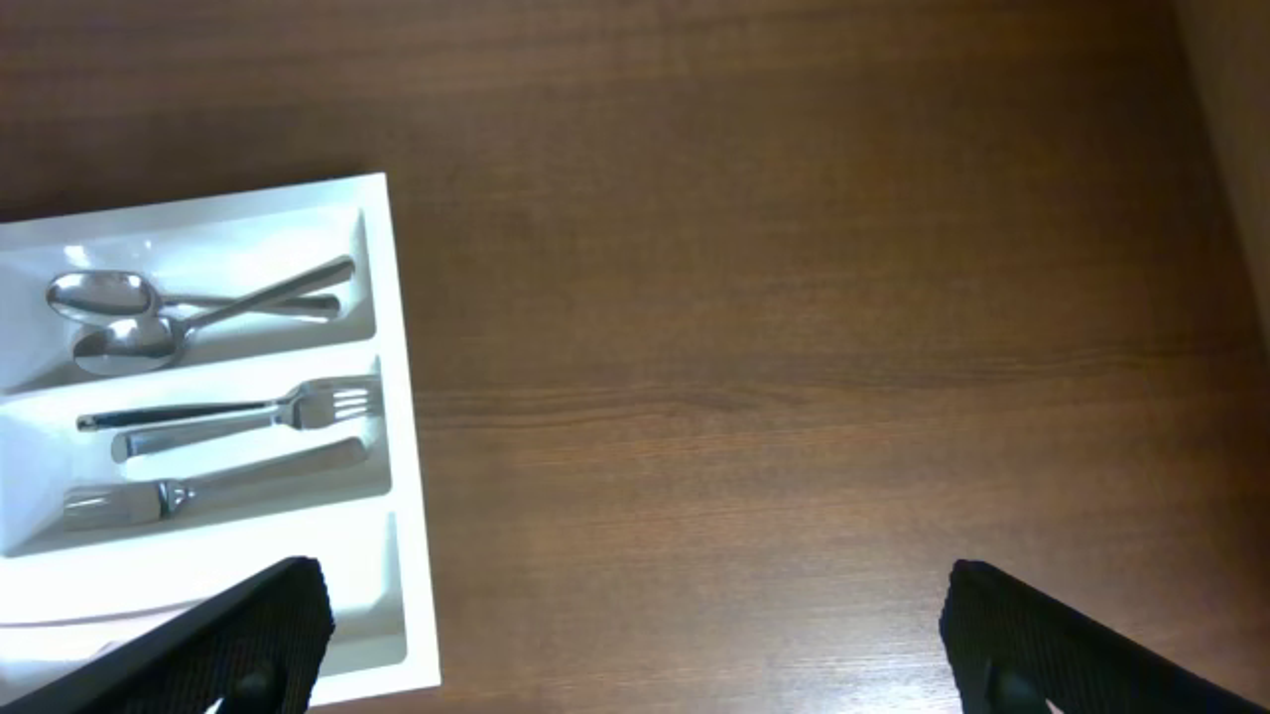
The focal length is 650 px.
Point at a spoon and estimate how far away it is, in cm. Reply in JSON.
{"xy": [133, 346], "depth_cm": 44.5}
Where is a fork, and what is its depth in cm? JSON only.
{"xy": [328, 405], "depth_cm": 45.1}
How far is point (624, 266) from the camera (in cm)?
49.2
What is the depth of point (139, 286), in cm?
46.1
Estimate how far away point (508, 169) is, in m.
0.502
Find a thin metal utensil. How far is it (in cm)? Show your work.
Location: (112, 504)
Edge pixels: (64, 513), (363, 459)
Apparent size = √((363 - 64)² + (513 - 459)²) = 304 px
Real size ≈ 20.4 cm
Depth = focal length × real size / apparent size = 650 × 20.4 / 304 = 43.6 cm
